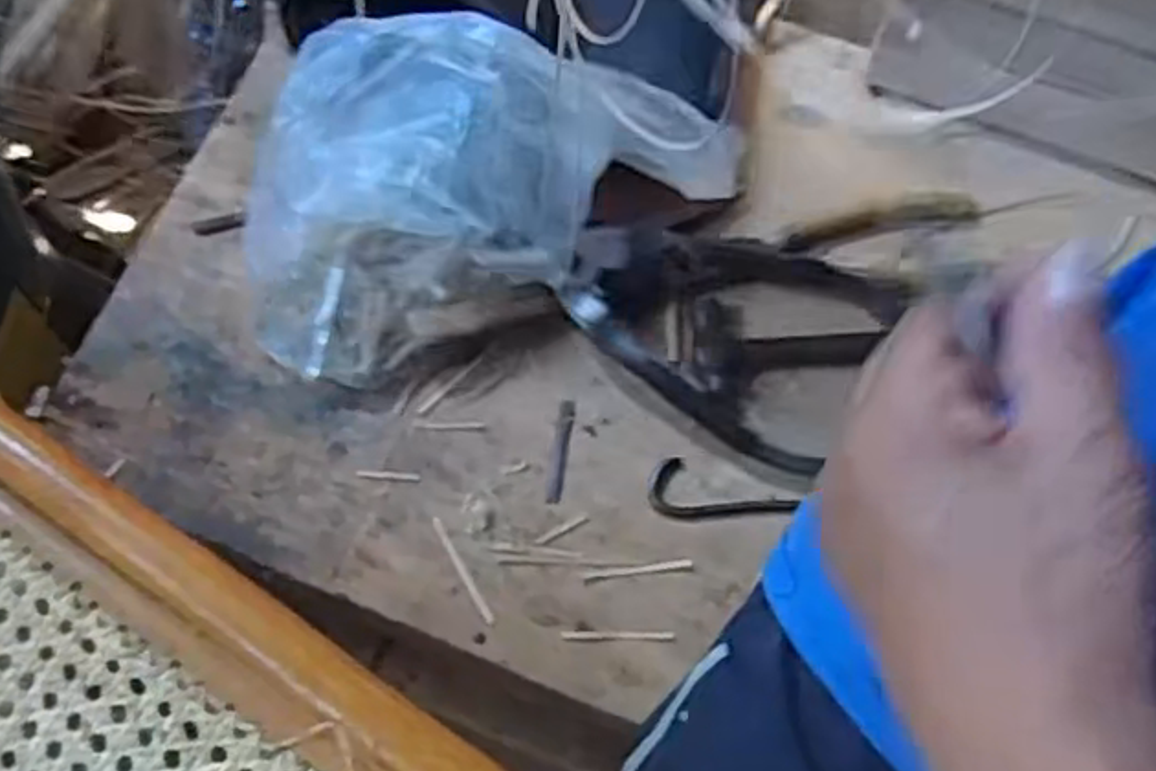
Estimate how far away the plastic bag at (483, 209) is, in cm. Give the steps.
Opposite edges: (268, 354), (717, 120)
True span ≈ 23.4 cm
Apparent span = √((717 - 268)² + (354 - 120)²) = 506 px
Focal length ≈ 1110 px
Depth = focal length × true span / apparent span = 1110 × 23.4 / 506 = 51.3 cm
